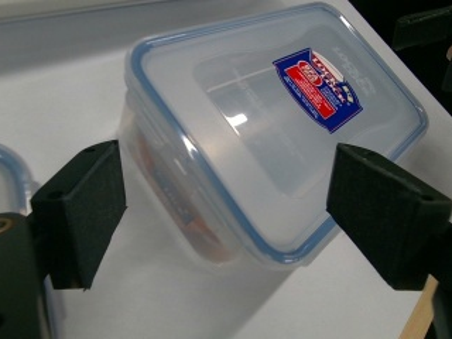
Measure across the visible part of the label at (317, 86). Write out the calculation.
True size ≈ 5.1 cm
Edges: (292, 54), (345, 122)
Apparent size = √((345 - 292)² + (122 - 54)²) = 86 px
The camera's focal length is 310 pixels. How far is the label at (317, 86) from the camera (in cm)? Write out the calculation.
Distance = focal length × true size / apparent size = 310 × 5.1 / 86 = 18.4 cm
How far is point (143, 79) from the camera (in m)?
0.14
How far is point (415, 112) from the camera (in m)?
0.22
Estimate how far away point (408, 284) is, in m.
0.08
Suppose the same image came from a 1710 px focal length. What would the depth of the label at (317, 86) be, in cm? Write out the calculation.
Distance = focal length × true size / apparent size = 1710 × 5.1 / 86 = 101.4 cm
